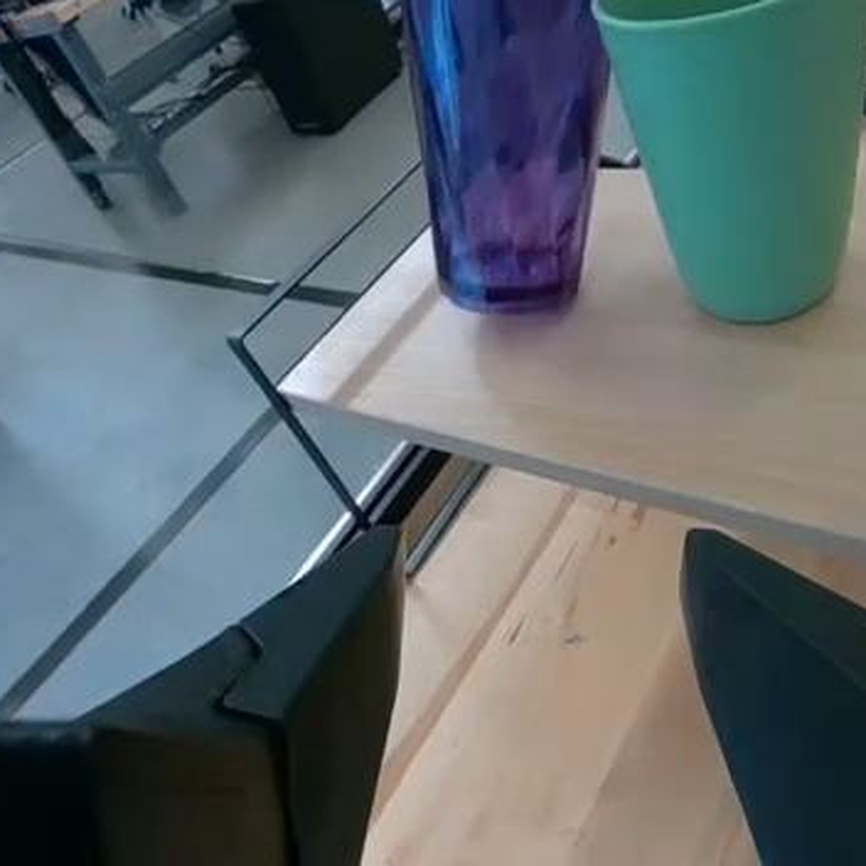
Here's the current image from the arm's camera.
Q1. Find: distance between gripper tips and the purple tumbler at (505, 38).
A1. Close to 222 millimeters.

Q2. Which way, and how far, should the hand shift sideways to be centered on the green cup at (739, 52)?
A2. Estimate: 60 millimeters to the right.

Q3. I'd like to know the vertical offset, gripper frame, from my fingers' line to the green cup at (739, 52).
A3. 79 millimeters up relative to the gripper axis.

Q4. remaining fingertip advance to the green cup at (739, 52)?
A4. The green cup at (739, 52): 147 millimeters.

